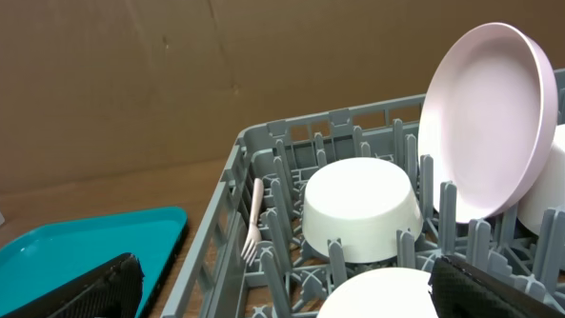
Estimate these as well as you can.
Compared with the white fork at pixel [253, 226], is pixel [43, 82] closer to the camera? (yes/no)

No.

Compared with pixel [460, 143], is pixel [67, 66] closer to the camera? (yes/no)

No.

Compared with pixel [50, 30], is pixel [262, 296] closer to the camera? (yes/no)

Yes.

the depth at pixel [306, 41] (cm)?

~54.5 cm.

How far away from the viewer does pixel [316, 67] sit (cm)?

~56.4 cm.

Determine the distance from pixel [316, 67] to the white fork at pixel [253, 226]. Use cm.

~33.0 cm.

